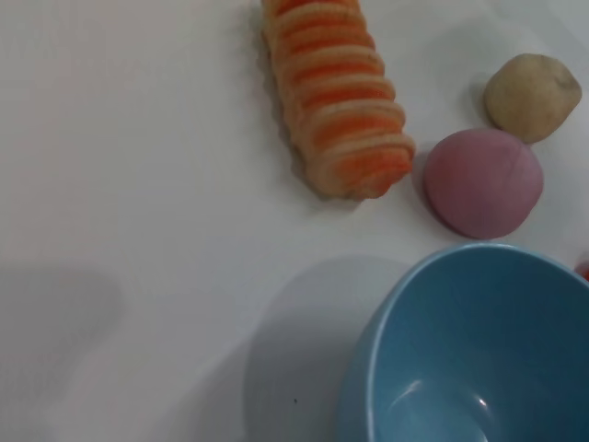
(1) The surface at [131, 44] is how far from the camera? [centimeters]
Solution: 29.1
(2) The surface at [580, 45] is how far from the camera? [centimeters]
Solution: 47.6
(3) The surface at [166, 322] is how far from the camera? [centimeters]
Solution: 23.0
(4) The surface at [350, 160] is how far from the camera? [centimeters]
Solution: 27.2
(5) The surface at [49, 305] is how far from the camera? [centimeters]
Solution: 21.6
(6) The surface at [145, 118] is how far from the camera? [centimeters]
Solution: 27.3
